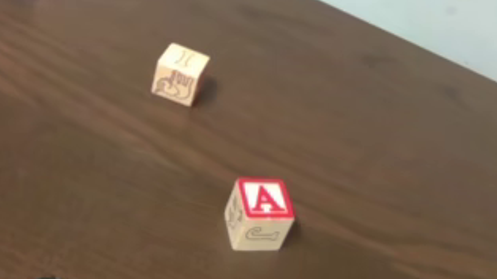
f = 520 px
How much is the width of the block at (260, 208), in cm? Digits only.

4.1

